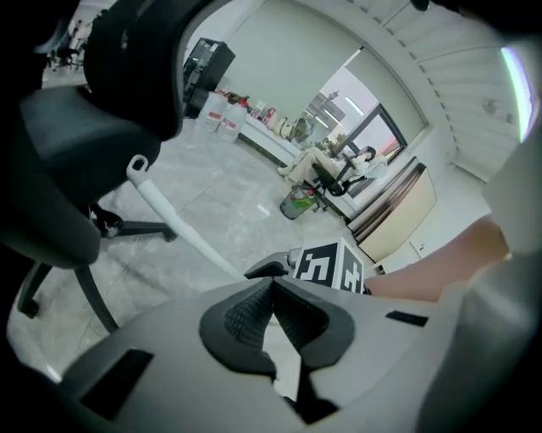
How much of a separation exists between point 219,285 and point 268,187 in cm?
102.7

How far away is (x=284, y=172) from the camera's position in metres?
1.730

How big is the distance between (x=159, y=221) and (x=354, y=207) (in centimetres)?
275.6

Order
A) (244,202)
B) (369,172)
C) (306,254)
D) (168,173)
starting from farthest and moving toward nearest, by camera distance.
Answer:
1. (369,172)
2. (244,202)
3. (168,173)
4. (306,254)

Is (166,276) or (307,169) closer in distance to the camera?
(166,276)

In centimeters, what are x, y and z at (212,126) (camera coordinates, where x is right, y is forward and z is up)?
(-72.8, 130.5, 110.6)

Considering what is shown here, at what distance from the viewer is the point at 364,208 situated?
216.3 centimetres

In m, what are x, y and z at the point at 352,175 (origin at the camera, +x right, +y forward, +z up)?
(1.036, 1.432, 0.518)

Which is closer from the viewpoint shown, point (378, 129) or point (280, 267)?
point (280, 267)

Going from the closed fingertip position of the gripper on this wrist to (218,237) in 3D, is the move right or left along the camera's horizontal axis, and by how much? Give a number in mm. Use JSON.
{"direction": "left", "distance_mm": 271}

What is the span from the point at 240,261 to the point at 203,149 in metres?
1.059

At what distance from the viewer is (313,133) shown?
1844mm

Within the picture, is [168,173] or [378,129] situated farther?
[378,129]

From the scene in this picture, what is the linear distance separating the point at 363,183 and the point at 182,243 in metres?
2.898

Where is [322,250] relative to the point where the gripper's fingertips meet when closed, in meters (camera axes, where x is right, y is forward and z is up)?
(0.053, 0.034, 0.012)

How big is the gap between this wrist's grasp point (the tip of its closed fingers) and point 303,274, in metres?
0.043

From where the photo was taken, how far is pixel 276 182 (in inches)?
59.21

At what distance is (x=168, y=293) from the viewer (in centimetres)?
32.8

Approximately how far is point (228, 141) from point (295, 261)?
1743mm

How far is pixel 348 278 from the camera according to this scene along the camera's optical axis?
0.363 ft

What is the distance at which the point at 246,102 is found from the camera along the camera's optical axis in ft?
4.066

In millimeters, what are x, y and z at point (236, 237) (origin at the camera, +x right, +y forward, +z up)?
(-186, 669, -115)

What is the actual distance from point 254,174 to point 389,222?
2259mm

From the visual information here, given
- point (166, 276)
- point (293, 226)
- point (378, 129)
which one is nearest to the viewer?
point (166, 276)

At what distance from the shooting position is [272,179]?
1.477 m

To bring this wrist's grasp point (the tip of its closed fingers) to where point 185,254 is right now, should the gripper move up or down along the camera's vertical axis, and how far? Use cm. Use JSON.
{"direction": "down", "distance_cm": 10.3}

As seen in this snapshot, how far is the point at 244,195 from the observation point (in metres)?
0.946
